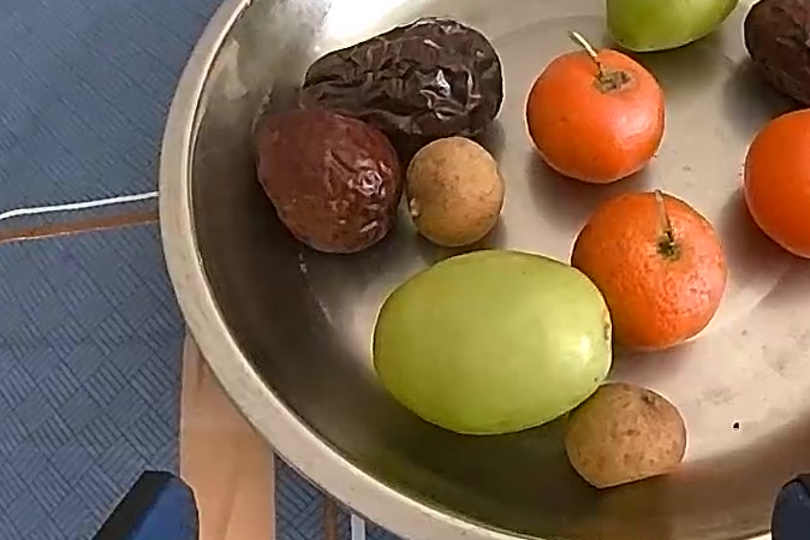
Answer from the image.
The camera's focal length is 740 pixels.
By true physical size, the smaller of the small tan fruit at pixel (626, 433) and the green fruit at pixel (493, 340) is the small tan fruit.
In this photo, the way the small tan fruit at pixel (626, 433) must go, left or right, to reach the green fruit at pixel (493, 340) is left.
Vertical direction of the green fruit at pixel (493, 340) from the small tan fruit at pixel (626, 433) in the frame: up
